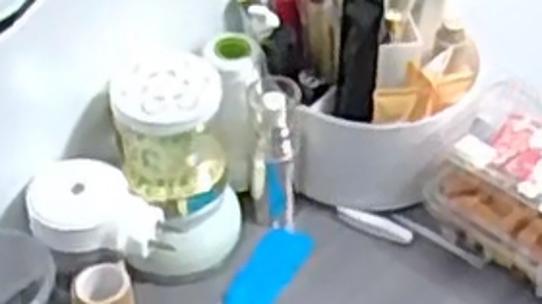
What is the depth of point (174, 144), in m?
0.661
